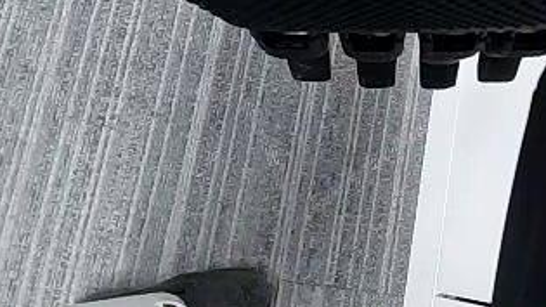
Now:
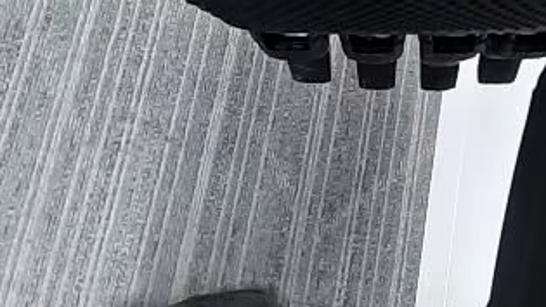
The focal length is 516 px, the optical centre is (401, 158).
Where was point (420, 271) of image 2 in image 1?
[411, 251]
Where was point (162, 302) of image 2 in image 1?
[149, 280]
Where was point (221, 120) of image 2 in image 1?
[208, 95]
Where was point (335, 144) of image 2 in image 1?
[326, 122]
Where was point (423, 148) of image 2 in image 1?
[416, 126]
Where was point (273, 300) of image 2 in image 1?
[262, 279]
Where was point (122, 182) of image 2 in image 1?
[107, 158]
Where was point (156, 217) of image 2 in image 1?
[143, 194]
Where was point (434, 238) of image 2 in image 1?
[425, 217]
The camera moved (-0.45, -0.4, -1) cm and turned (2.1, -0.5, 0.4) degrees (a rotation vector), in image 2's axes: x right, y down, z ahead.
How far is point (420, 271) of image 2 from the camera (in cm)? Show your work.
Same point in image 1: (411, 251)
Lens distortion: small
Corrected for the turn = (411, 251) rotated by (-2.1, 0.5, -0.4) degrees = (416, 271)
Parallax in x = 416 − 420 = -4 px, too small to triangulate
Depth ≈ 65.5 cm
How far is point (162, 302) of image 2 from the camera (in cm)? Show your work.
Same point in image 1: (149, 280)
Lens distortion: small
Corrected for the turn = (149, 280) rotated by (-2.1, 0.5, -0.4) degrees = (153, 301)
Parallax in x = 153 − 162 = -9 px, too small to triangulate
Depth ≈ 56.6 cm
